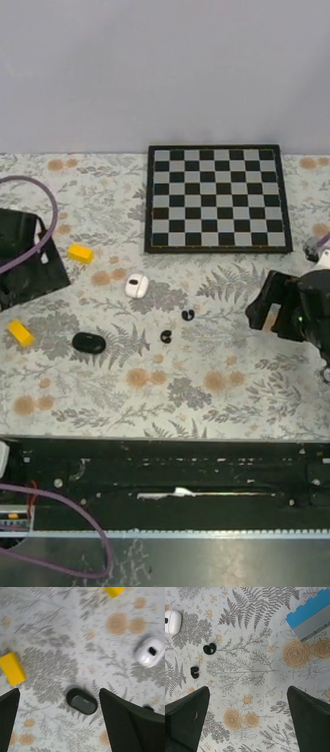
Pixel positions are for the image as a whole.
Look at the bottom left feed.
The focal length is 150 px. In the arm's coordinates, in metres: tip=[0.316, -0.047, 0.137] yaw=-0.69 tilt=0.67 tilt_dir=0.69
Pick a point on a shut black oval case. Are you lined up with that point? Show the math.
Shut black oval case: at (81, 701)
Spot straight below the gripper: (51, 666)
Error right in the image ≈ 0.053 m
Error up in the image ≈ -0.061 m
Image right, in the arm's axes = (cos(yaw), sin(yaw)) = (cos(-0.69), sin(-0.69)) = (0.771, -0.637)
Image up, in the arm's axes = (-sin(yaw), cos(yaw)) = (0.637, 0.771)
Move = error right × image right + error up × image up = 0.053 × (0.771, -0.637) + (-0.061) × (0.637, 0.771) = (0.002, -0.081) m
Target = tip + move = (0.316, -0.047) + (0.002, -0.081) = (0.318, -0.128) m
Length of the move = √(0.002² + (-0.081)²) = 0.081 m
Lined up (within 0.02 m)? 0.081 ≥ 0.02, so no
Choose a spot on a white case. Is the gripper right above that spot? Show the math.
White case: at (149, 651)
Spot straight below the gripper: (51, 666)
Error right in the image ≈ 0.175 m
Error up in the image ≈ 0.027 m
Image right, in the arm's axes = (cos(yaw), sin(yaw)) = (cos(-0.69), sin(-0.69)) = (0.771, -0.637)
Image up, in the arm's axes = (-sin(yaw), cos(yaw)) = (0.637, 0.771)
Move = error right × image right + error up × image up = 0.175 × (0.771, -0.637) + 0.027 × (0.637, 0.771) = (0.152, -0.091) m
Target = tip + move = (0.316, -0.047) + (0.152, -0.091) = (0.468, -0.138) m
Length of the move = √(0.152² + (-0.091)²) = 0.177 m
Lined up (within 0.02 m)? 0.177 ≥ 0.02, so no
